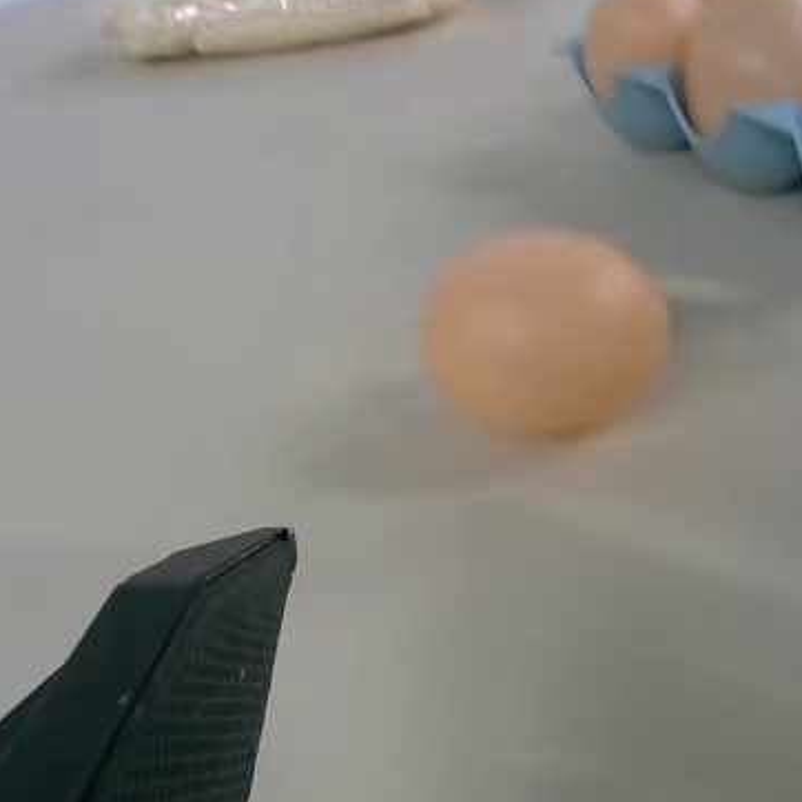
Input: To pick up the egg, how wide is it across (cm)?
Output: 4.9
